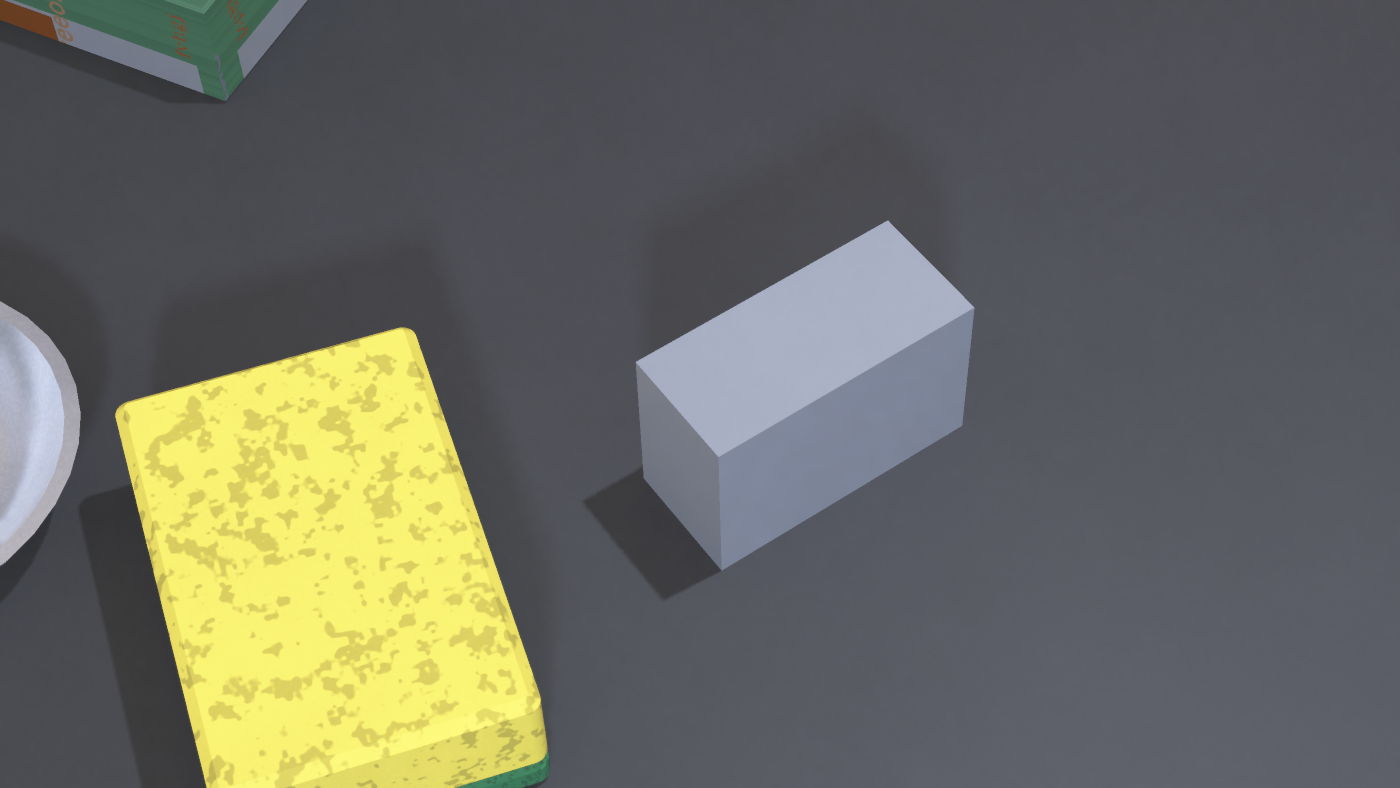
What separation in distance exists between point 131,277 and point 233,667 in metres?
0.117

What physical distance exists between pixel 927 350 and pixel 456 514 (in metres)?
0.089

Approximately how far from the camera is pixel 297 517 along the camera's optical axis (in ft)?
1.439

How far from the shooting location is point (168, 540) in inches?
17.18

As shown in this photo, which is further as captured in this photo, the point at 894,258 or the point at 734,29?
the point at 734,29

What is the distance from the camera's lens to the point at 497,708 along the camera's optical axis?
41.5 cm

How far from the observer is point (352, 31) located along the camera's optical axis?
1.797 ft

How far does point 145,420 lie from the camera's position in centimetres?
45.2

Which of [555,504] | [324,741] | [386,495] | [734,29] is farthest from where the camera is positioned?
[734,29]

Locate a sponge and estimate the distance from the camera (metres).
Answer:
(331, 578), 0.431 metres

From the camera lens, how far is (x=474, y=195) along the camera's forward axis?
518mm

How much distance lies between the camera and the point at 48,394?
475 mm

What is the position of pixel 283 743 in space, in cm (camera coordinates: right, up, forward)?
(-6.8, -5.7, 41.2)

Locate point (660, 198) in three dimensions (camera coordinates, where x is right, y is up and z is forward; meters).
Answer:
(-0.008, 0.040, 0.517)

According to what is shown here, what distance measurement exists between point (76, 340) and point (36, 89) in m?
0.071

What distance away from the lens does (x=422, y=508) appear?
0.439 metres

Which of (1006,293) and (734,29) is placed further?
(734,29)

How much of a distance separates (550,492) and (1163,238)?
13.6 cm
